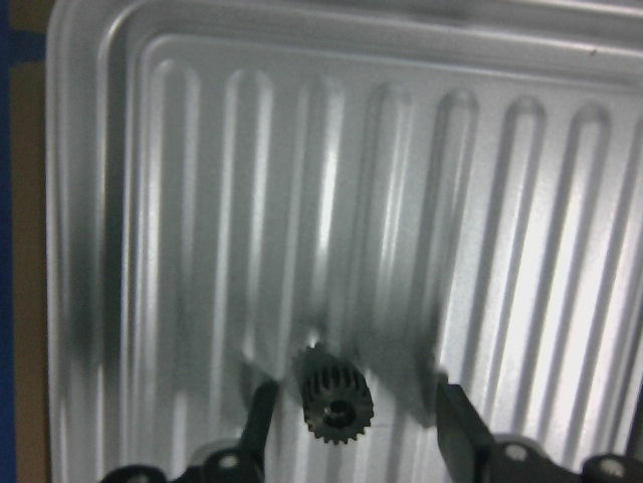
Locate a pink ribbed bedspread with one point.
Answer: No pink ribbed bedspread in this image.
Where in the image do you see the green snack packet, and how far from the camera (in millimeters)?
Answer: No green snack packet visible.
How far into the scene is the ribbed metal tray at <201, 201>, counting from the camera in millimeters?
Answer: 138
